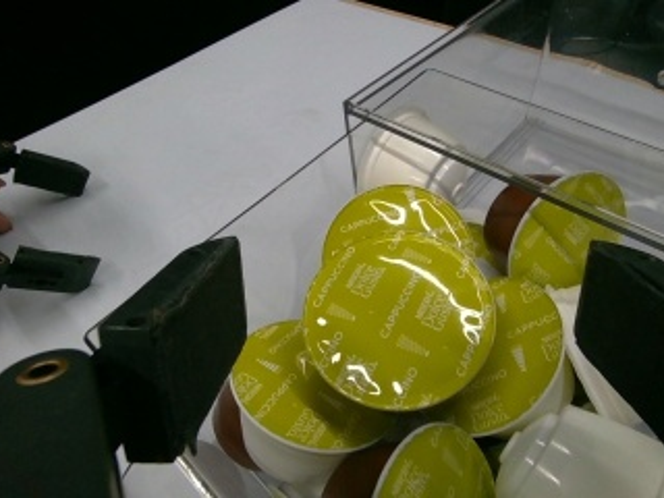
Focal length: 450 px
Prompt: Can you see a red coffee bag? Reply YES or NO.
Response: NO.

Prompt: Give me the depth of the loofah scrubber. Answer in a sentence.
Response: I don't see the loofah scrubber anywhere in the frame.

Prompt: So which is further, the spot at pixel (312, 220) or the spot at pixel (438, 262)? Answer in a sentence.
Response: For the spot at pixel (312, 220) versus the spot at pixel (438, 262), the deeper object is the spot at pixel (312, 220).

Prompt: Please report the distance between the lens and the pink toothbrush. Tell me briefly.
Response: I can't spot any pink toothbrush.

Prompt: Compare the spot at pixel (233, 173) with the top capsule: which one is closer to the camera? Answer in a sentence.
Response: From the camera's viewpoint, the closer of the spot at pixel (233, 173) and the top capsule is the top capsule.

